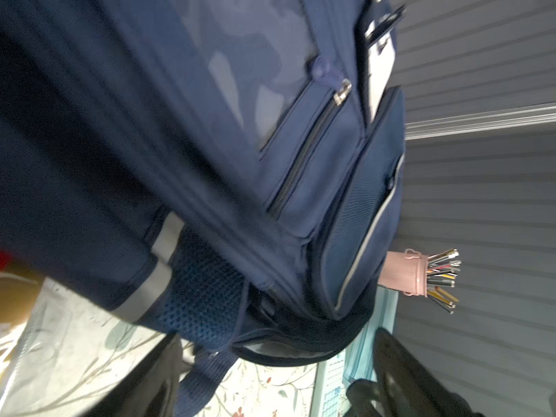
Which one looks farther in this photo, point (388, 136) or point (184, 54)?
point (388, 136)

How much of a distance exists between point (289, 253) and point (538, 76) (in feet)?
2.507

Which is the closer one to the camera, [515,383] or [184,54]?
[184,54]

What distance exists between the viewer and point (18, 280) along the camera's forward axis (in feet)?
0.324

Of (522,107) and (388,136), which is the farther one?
(522,107)

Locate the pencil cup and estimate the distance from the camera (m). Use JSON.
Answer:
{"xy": [405, 271], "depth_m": 0.564}

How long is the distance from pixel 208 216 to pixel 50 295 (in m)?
0.085

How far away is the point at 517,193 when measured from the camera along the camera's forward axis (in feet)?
2.052

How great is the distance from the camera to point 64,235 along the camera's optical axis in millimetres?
75

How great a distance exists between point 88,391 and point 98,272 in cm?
9.1

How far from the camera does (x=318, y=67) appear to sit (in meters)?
0.140

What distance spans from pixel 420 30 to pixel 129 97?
0.636 m

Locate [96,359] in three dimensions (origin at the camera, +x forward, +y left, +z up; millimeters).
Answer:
(128, 100, -78)

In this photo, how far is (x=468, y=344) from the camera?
612 millimetres

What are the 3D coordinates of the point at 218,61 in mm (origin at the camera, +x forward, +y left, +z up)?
(96, 25, 56)

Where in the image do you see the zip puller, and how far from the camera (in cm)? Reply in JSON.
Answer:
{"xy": [342, 94], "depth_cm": 16.1}

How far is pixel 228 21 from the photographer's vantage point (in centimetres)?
9.9

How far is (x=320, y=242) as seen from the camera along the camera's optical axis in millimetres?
170

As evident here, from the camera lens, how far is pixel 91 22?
0.063 m
